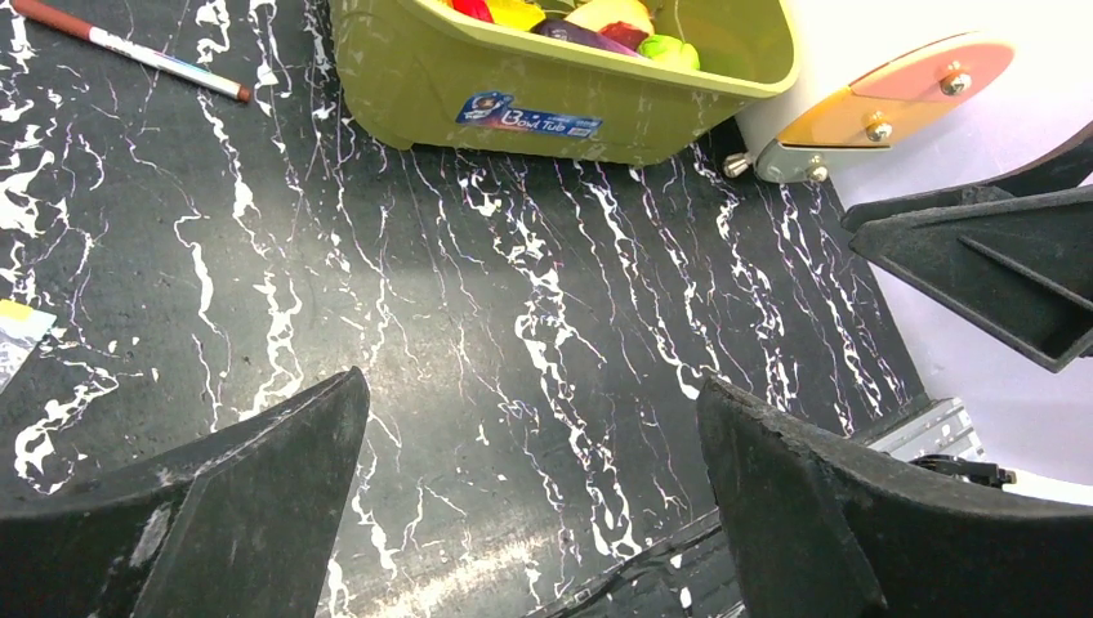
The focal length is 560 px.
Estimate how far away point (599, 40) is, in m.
0.46
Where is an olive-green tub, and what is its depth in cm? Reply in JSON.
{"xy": [438, 67], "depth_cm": 35.7}
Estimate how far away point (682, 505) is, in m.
0.48
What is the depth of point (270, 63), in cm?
43.1
